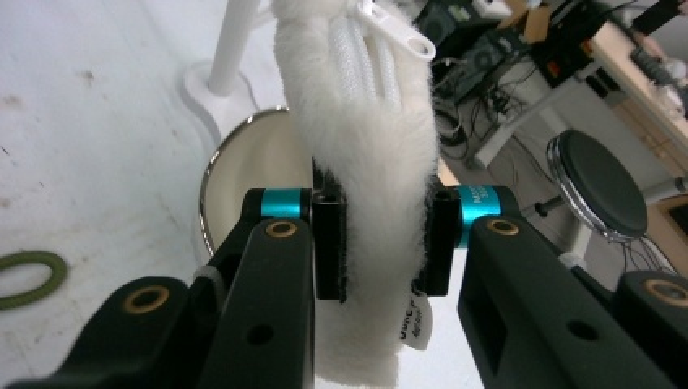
How much farther from the camera is the bowl seen at (245,170) than the pouch seen at (365,122)? -> 5.2 inches
quick check: the point at (589,25) or the point at (670,161) closer to cam? -> the point at (670,161)
depth from camera for the point at (507,62) -> 59.3 inches
Find the depth of the point at (635,289). -> 2.4 inches
how far away is the point at (417,286) from the camera in this shot -> 4.0 inches
How far away does the point at (492,269) sit from the point where this was shot? -> 2.5 inches
Tell me how far it is between the pouch seen at (365,122) and the point at (589,25). -> 107.2 inches
What distance separates the point at (114,222) from the camera? -> 9.1 inches
